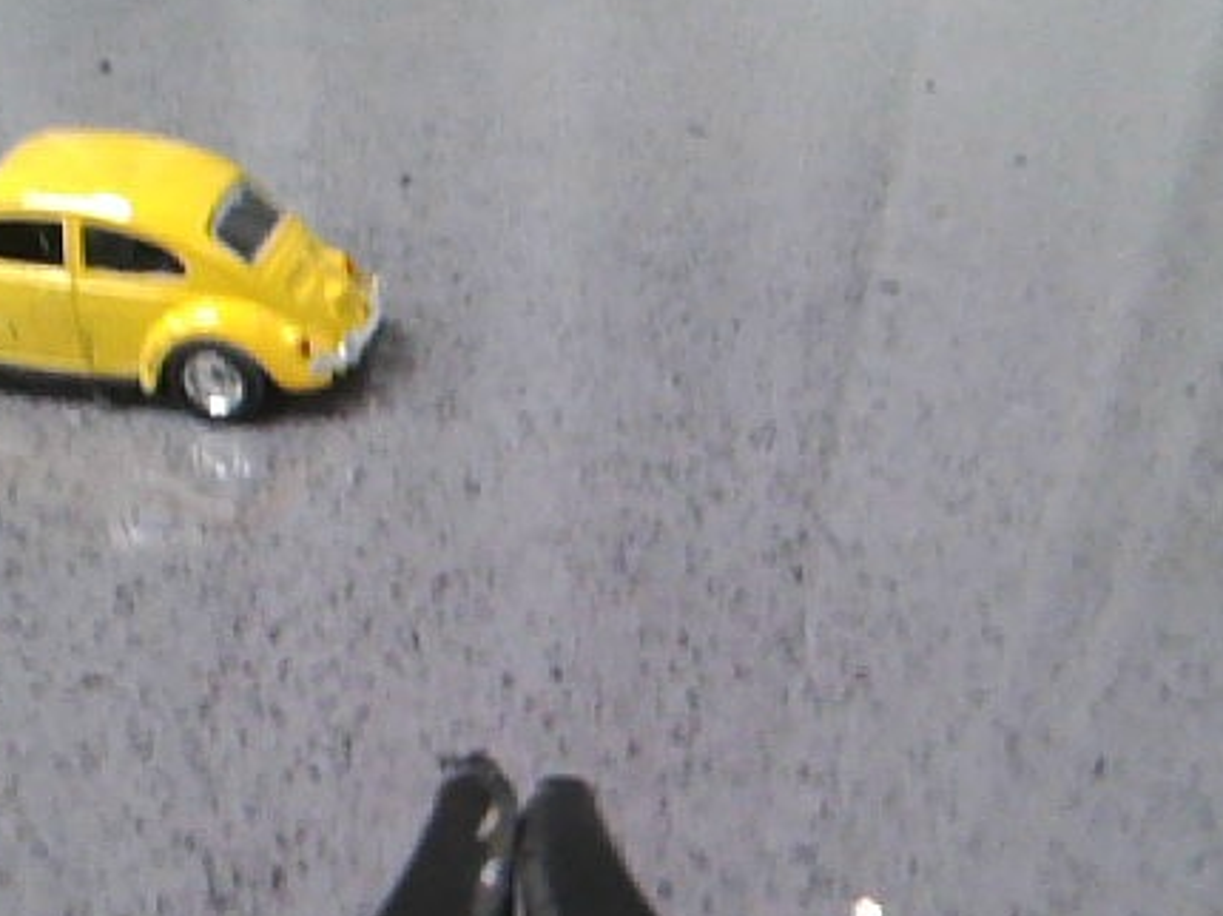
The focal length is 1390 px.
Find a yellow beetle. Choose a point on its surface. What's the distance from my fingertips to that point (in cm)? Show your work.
Where the fingertips would meet: pixel (522, 870), depth ≈ 11.7 cm
Yellow beetle: pixel (109, 254), depth ≈ 25.2 cm
Ahead = object depth − fingertip depth = 25.2 − 11.7 = 13.5 cm
Right of the fingertips ≈ -7.4 cm
Down from the fingertips ≈ -7.5 cm
Total distance = √(ahead² + right² + down²) = √(13.5² + (-7.4)² + (-7.5)²) = 17.1 cm
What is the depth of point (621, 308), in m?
0.31
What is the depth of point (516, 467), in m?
0.26
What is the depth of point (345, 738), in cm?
19.7
